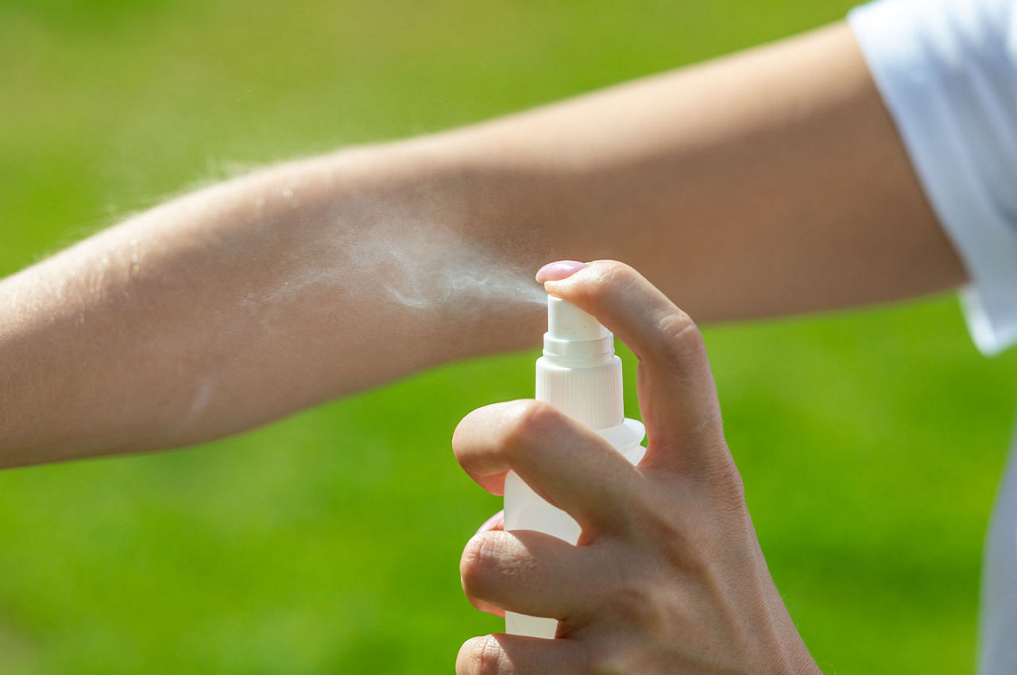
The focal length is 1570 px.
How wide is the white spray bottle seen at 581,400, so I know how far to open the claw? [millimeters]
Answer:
33 millimeters
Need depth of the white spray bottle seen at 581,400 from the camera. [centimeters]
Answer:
46.5 centimeters
